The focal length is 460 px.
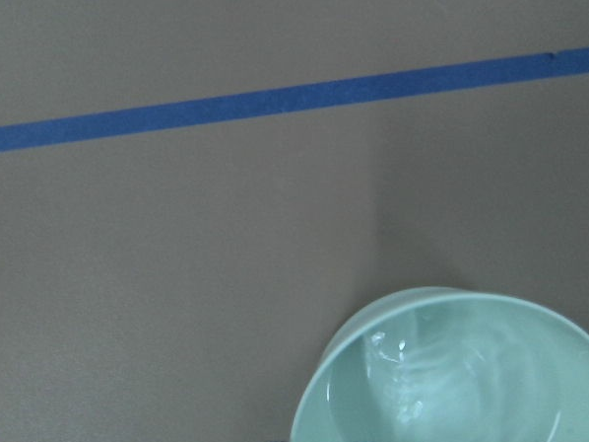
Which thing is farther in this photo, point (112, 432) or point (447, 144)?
point (112, 432)

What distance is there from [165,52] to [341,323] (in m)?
0.136

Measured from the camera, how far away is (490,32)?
0.184 meters

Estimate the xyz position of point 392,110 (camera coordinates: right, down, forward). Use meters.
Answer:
(0.040, -0.046, 0.188)

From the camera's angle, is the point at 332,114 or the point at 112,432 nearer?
the point at 332,114

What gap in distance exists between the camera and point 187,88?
188 mm

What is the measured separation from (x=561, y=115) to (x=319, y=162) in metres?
0.102

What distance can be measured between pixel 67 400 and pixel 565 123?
0.823 feet

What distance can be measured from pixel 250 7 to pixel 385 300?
13.4cm

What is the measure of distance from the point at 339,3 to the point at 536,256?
134 mm

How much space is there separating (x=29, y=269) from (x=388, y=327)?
0.522 feet

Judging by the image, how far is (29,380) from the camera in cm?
20.9

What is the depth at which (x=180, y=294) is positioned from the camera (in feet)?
0.662

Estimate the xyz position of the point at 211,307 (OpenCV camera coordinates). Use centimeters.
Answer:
(-3.7, 3.8, 20.2)

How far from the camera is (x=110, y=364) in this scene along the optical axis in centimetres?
20.7

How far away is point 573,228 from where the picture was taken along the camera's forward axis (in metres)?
0.197

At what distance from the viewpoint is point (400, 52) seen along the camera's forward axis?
0.185 meters

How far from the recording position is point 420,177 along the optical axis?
0.632 ft

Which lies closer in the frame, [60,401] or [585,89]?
[585,89]

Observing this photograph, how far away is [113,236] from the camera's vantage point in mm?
198

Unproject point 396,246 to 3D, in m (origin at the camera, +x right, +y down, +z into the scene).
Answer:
(0.044, 0.011, 0.197)
